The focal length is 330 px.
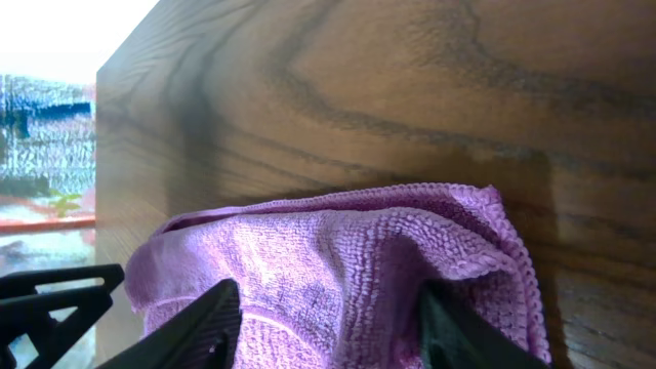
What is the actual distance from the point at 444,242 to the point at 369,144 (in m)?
0.048

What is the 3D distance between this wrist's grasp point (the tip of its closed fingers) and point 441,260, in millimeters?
35

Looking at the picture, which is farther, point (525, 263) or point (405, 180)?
point (405, 180)

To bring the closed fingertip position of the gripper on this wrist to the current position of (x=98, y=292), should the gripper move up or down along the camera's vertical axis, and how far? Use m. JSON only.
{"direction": "down", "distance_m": 0.032}

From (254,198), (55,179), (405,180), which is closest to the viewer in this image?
(405,180)

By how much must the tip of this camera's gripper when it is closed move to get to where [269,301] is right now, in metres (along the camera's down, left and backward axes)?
(0.020, 0.026, -0.058)

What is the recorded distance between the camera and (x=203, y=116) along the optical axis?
0.791 feet

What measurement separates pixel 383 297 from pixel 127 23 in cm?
52.1

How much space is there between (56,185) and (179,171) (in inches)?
32.39

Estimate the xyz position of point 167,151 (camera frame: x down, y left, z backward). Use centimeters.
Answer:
(-2.9, 14.6, -30.6)

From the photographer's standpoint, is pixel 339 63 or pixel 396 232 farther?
pixel 339 63

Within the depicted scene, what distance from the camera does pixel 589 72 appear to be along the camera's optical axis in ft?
0.238

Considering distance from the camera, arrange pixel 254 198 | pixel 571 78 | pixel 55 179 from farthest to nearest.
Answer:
pixel 55 179, pixel 254 198, pixel 571 78

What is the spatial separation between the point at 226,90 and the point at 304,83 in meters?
0.084

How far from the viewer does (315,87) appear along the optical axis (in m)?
0.144

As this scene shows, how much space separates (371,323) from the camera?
8.8cm

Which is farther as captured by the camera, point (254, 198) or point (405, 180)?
point (254, 198)

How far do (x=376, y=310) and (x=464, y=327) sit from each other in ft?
0.091

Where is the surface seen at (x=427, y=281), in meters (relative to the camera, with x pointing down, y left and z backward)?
(0.026, -0.028, -0.089)

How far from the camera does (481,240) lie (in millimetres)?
84

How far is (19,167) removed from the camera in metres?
0.810

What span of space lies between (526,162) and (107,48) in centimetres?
70.2

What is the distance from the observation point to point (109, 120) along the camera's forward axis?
0.566 meters

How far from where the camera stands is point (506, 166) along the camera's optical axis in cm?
8.6

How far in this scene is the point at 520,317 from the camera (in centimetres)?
7.9

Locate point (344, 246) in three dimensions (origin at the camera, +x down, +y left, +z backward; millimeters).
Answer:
(20, -6, -103)

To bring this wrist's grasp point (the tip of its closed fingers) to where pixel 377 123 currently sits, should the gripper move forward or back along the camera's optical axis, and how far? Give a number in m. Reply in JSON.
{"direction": "forward", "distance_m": 0.023}
